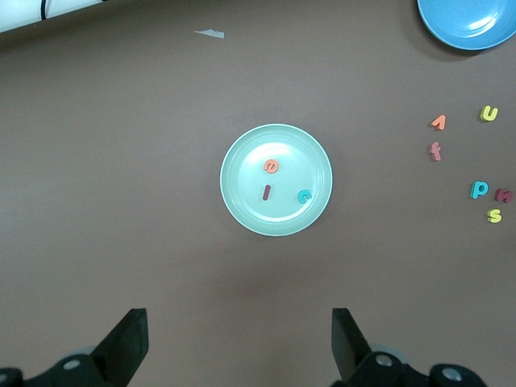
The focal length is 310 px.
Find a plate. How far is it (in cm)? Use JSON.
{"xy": [276, 156], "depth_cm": 56.4}
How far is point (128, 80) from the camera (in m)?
0.561
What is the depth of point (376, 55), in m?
0.551
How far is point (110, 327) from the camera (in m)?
0.604
